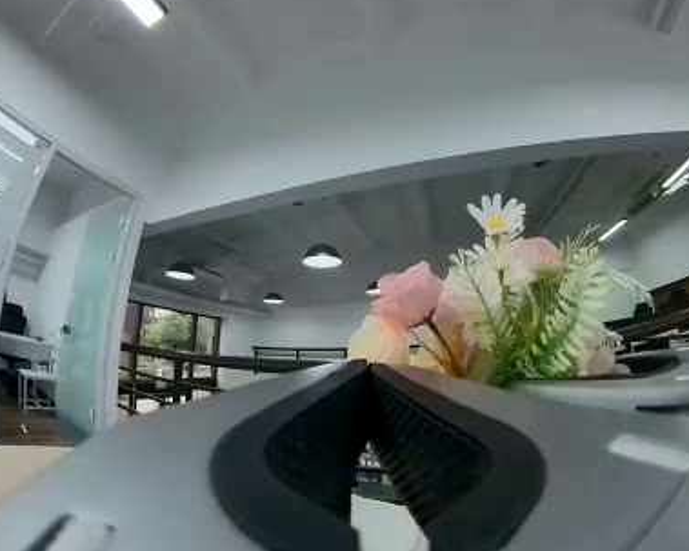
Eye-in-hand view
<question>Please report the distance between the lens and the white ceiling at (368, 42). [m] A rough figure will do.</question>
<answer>2.05 m</answer>
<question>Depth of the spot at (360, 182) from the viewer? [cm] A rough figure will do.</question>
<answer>185 cm</answer>
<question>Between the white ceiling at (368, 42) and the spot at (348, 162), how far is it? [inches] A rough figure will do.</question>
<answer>58 in</answer>
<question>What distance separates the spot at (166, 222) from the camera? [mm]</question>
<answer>2448 mm</answer>
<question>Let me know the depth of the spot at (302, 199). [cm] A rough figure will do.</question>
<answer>206 cm</answer>
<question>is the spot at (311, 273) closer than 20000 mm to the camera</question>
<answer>yes</answer>
